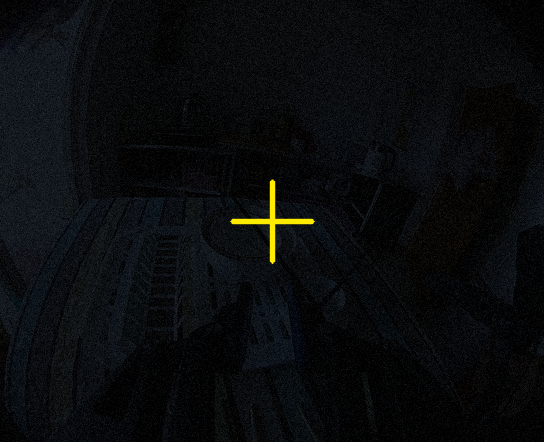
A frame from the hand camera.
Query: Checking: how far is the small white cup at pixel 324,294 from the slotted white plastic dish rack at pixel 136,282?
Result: Around 28.1 cm
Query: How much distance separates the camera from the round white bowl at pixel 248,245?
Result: Around 34.5 cm
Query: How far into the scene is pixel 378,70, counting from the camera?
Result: Around 115.6 cm
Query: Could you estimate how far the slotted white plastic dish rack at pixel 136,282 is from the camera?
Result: Around 26.8 cm
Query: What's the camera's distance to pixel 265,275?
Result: Around 30.0 cm
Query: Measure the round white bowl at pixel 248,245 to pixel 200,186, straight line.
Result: Around 96.9 cm
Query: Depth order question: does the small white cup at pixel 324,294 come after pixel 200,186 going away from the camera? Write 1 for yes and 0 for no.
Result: 0
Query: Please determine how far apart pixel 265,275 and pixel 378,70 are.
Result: Around 189.4 cm
